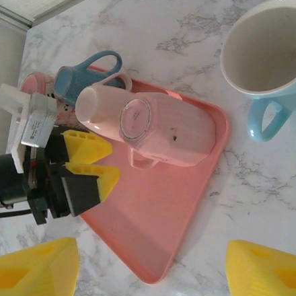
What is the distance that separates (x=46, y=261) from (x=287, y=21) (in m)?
0.255

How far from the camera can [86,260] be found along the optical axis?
1.581 ft

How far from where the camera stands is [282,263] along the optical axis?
7.0 cm

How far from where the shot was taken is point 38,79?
45.1 cm

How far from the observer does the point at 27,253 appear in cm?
7.8

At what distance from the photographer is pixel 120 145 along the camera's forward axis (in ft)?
1.526

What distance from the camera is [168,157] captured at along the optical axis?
312 mm

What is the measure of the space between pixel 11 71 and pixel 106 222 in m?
0.645

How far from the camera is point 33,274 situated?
0.065 meters

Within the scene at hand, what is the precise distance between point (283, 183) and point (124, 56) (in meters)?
0.354

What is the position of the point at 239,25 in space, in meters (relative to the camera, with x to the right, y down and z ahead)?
(0.083, -0.111, 0.238)

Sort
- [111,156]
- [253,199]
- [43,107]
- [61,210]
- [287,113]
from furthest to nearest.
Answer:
[111,156], [253,199], [61,210], [287,113], [43,107]

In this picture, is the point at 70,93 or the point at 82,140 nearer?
the point at 82,140

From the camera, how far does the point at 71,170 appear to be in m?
0.274

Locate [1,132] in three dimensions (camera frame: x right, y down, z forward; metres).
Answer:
(-0.455, -0.049, 0.823)

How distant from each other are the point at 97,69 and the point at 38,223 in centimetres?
34.0

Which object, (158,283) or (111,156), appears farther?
(111,156)
